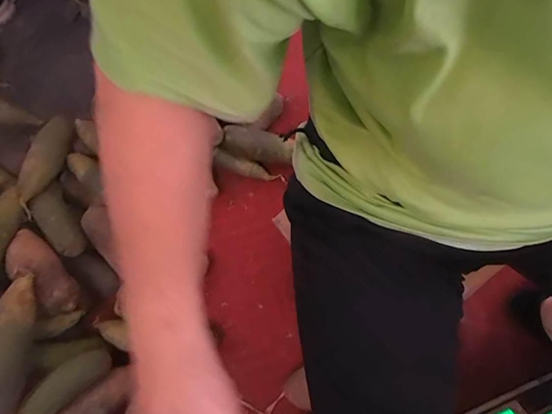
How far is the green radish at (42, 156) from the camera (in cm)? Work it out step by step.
Edges: (63, 116), (25, 208)
Actual size ≈ 17.8 cm
Apparent size = √((63 − 25)² + (208 − 116)²) = 100 px
Focal length ≈ 360 px
Distance = focal length × actual size ÷ apparent size = 360 × 17.8 ÷ 100 = 64.1 cm
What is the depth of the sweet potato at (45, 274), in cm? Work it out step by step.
Edges: (9, 243), (78, 307)
Actual size ≈ 14.7 cm
Apparent size = √((78 − 9)² + (307 − 243)²) = 94 px
Distance = focal length × actual size ÷ apparent size = 360 × 14.7 ÷ 94 = 56.3 cm
